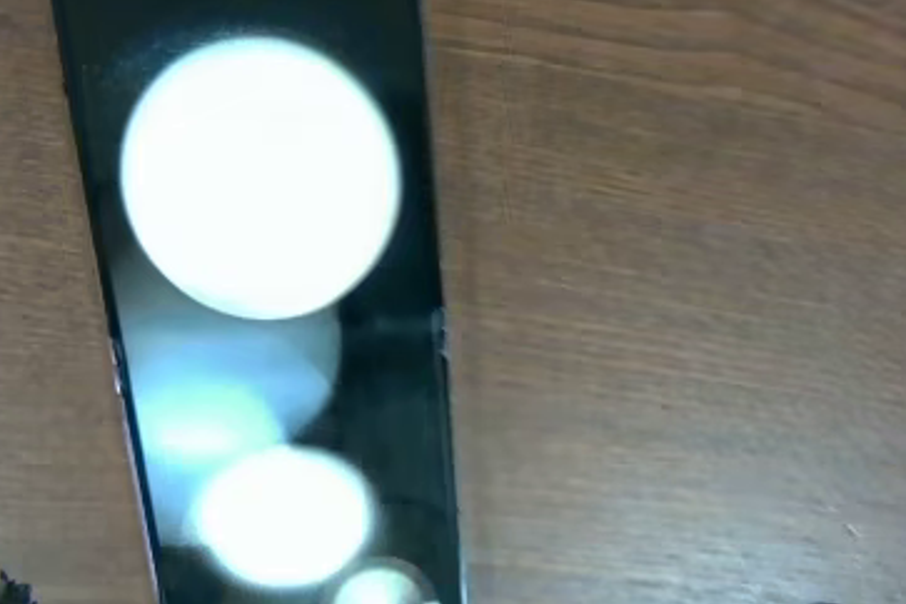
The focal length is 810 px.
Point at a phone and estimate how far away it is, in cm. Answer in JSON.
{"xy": [240, 38], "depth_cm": 15.6}
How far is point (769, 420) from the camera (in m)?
0.192
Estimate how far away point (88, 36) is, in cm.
15.4
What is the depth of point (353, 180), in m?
0.164
